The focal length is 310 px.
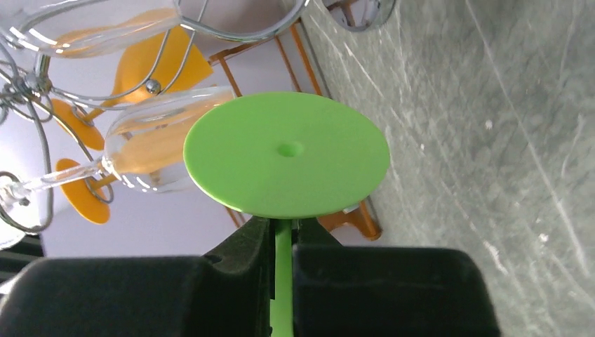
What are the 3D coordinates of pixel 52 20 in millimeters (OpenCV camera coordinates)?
(-134, -79, 161)

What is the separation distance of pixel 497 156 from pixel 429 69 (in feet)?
0.296

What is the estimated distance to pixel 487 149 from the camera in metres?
0.238

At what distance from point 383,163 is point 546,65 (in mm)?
128

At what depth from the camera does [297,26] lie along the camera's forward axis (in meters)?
0.536

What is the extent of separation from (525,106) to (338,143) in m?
0.146

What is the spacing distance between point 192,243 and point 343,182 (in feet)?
2.777

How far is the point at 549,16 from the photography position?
150mm

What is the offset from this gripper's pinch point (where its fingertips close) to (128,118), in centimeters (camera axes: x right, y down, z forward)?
(-11.5, -5.2, 6.0)

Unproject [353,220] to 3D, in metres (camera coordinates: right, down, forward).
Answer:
(0.127, 0.132, 0.760)

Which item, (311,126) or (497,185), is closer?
(311,126)

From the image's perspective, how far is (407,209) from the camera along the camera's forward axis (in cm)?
47.4

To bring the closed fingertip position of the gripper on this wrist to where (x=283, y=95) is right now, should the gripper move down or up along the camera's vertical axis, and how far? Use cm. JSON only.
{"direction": "up", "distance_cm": 5.0}

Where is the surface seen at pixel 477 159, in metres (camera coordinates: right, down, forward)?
(0.147, -0.007, 0.256)

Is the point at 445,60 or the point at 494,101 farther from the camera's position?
the point at 445,60

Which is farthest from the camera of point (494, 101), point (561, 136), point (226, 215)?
point (226, 215)

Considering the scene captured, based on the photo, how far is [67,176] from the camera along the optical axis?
218 mm

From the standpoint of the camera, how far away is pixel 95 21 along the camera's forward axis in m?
0.169

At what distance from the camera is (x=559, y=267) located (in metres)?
0.224

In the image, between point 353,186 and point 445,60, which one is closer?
point 353,186

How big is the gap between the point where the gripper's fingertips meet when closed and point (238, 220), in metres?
0.584

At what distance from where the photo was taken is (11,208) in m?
0.204

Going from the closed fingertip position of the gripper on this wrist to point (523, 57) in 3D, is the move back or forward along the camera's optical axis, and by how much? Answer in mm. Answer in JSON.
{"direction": "forward", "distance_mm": 24}

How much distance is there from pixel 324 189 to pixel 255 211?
24mm

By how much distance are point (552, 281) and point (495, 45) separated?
0.190 meters

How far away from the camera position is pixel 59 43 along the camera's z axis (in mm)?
169

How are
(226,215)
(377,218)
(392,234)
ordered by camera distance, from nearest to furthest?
(392,234) → (377,218) → (226,215)
